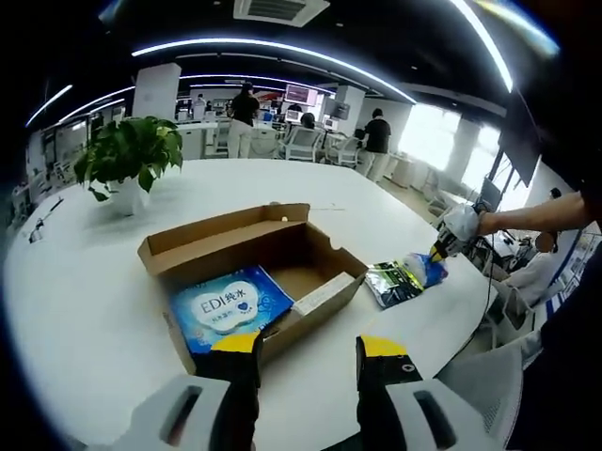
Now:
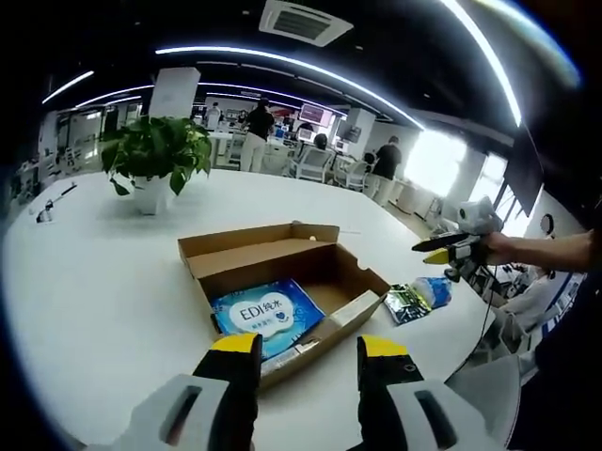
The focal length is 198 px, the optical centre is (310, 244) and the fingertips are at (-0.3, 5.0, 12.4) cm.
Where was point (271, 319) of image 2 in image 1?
[232, 311]
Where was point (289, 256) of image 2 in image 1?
[250, 240]
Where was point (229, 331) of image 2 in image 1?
[188, 325]
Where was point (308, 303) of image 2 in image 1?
[276, 291]
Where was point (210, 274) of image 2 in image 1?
[166, 269]
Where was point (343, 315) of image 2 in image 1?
[309, 302]
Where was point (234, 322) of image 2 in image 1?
[195, 317]
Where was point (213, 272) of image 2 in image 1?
[168, 267]
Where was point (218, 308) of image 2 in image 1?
[179, 303]
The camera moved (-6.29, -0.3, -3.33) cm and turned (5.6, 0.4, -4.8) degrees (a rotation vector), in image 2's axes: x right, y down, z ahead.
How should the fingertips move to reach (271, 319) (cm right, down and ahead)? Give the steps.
Same point in image 1: (232, 311)
Lens distortion: too large to triangulate
Depth by eye ≈ 28.3 cm
Right of the camera ≈ -5.9 cm
Down from the camera ≈ 11.4 cm
Offset = (right, down, depth) - fingertips = (-5.9, 11.4, 28.3) - (-0.3, 5.0, 12.4) = (-5.6, 6.4, 15.9) cm
If I closed now, would that point be between the fingertips? no
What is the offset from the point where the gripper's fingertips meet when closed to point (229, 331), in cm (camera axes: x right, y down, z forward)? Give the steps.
Same point in image 1: (188, 325)
Lens distortion: too large to triangulate
Depth by eye ≈ 23.4 cm
Right of the camera ≈ -11.0 cm
Down from the camera ≈ 11.7 cm
Offset = (right, down, depth) - fingertips = (-11.0, 11.7, 23.4) - (-0.3, 5.0, 12.4) = (-10.7, 6.7, 11.0) cm
If I closed now, would that point be between the fingertips? no
